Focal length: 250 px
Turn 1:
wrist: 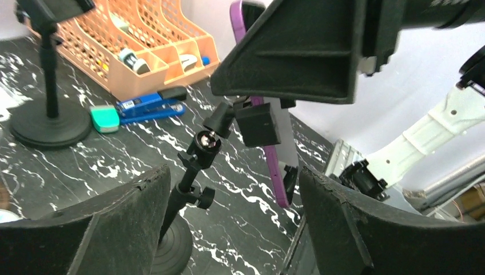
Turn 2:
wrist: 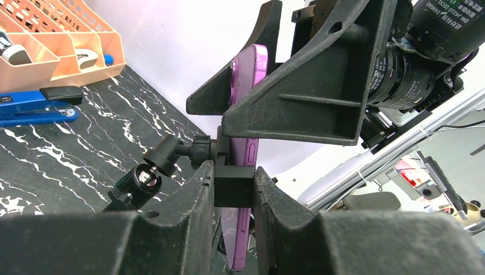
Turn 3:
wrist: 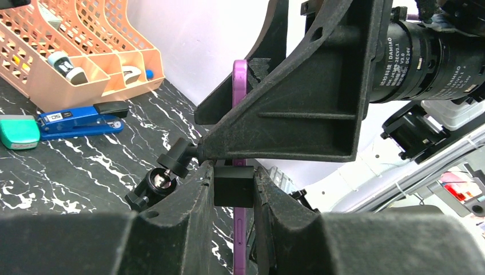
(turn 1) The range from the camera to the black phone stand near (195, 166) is 22.5cm.
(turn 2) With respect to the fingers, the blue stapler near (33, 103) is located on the left.
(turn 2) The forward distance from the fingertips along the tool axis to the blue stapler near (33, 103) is 20.2cm.
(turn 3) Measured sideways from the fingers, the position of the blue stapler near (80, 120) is 26.7cm to the left.
